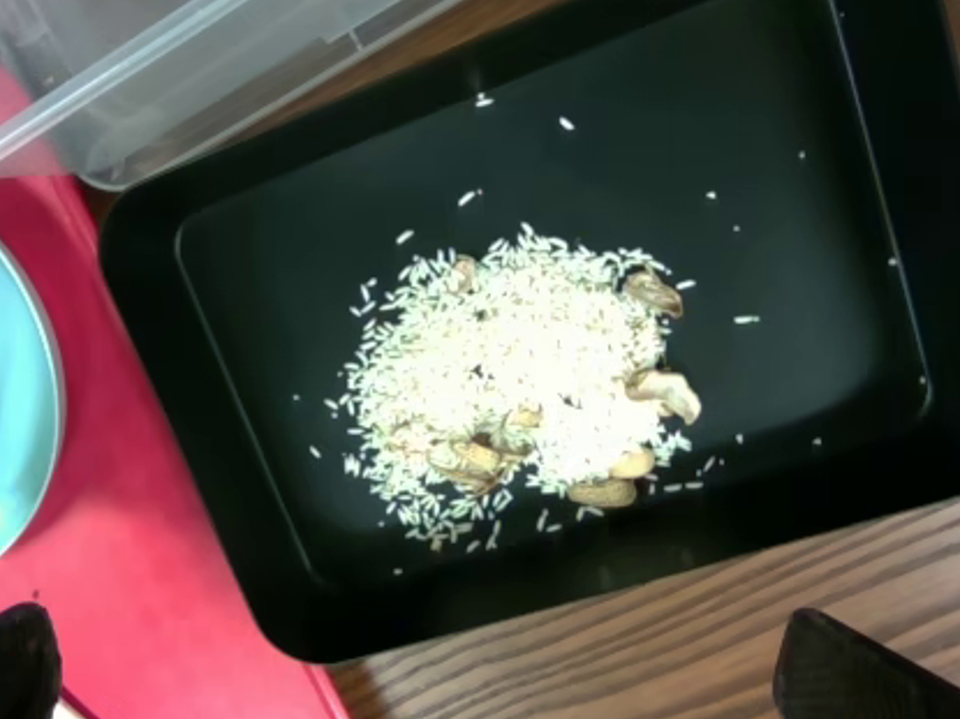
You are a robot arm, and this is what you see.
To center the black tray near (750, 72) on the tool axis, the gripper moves 11 centimeters right and 6 centimeters up.
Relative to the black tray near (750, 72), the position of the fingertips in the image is lower.
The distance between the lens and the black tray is 25 centimeters.
